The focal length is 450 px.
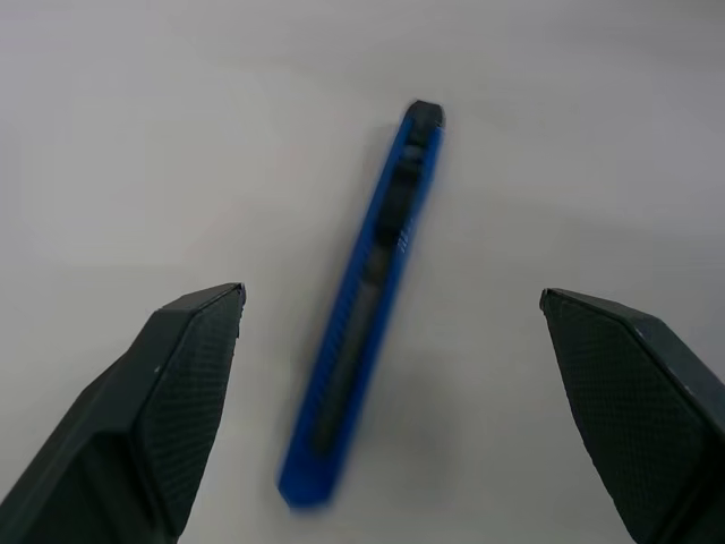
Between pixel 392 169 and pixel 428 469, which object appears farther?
pixel 392 169

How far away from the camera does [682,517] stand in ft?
0.198

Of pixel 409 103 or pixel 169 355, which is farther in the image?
pixel 409 103

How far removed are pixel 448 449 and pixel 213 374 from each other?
0.185ft

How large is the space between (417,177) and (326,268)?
40 millimetres

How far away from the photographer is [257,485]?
3.98 inches

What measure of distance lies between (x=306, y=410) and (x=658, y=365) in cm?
7.6

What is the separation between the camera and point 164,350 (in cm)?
6.6

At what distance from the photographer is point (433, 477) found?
0.325ft

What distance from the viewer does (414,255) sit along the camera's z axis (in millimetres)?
130

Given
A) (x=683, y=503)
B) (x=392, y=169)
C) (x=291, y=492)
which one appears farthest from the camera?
(x=392, y=169)

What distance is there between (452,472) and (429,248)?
0.198 ft

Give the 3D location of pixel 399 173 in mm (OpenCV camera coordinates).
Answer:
(11, -31, 138)

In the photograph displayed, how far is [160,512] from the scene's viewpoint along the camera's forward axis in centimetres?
6.3

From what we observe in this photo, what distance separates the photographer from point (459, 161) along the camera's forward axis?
0.144 m

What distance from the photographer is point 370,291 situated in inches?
4.82

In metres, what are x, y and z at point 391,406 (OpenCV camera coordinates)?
(0.007, 0.033, 0.112)

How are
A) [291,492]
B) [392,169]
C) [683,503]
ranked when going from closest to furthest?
[683,503]
[291,492]
[392,169]

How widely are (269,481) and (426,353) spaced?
0.049 m

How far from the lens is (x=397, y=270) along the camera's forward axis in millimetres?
126

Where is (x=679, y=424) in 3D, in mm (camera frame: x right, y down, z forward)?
(44, 21, 61)

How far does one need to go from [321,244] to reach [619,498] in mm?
93
